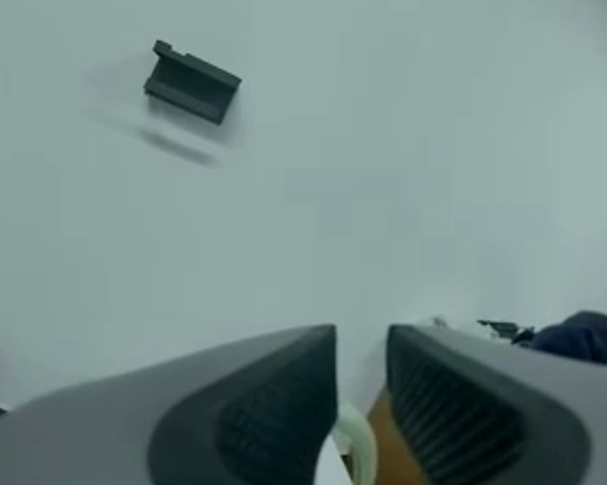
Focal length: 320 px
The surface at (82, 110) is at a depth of 59.7 centimeters.
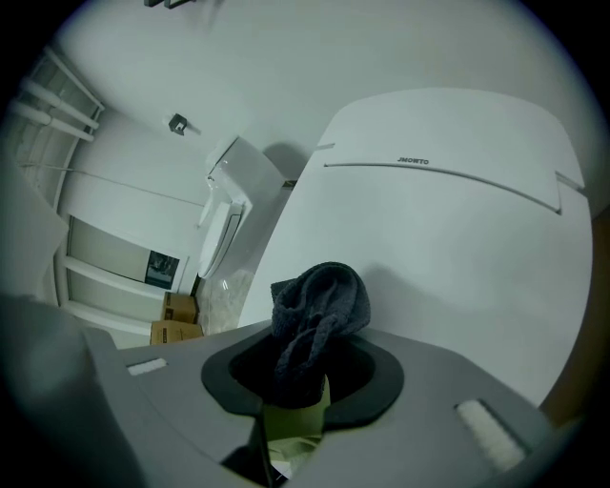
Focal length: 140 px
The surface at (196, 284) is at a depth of 217.0 centimeters.
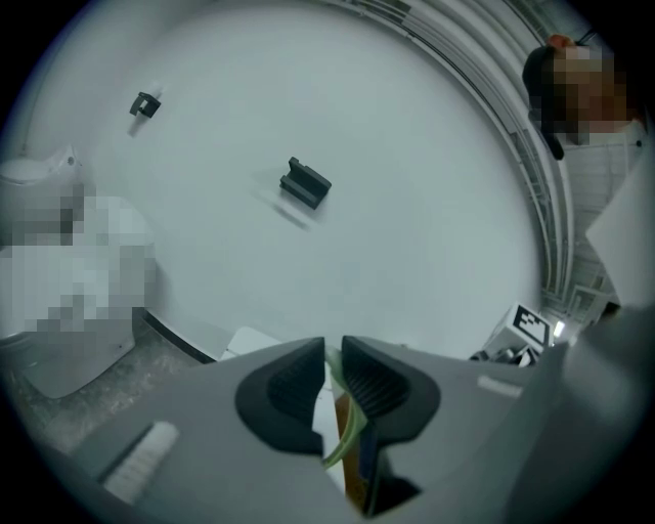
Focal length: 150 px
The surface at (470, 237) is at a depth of 76.3 centimeters.
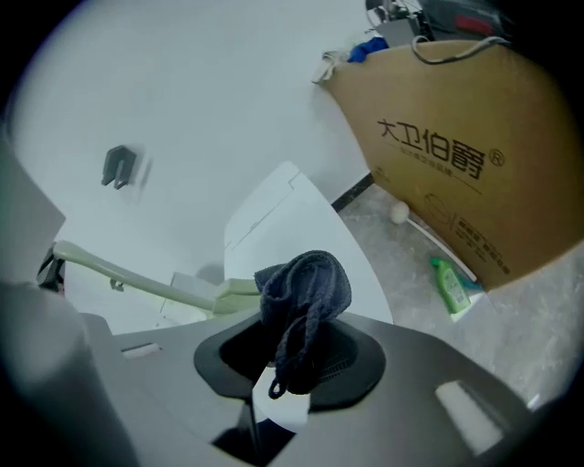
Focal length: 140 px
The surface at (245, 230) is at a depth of 47.0 centimeters.
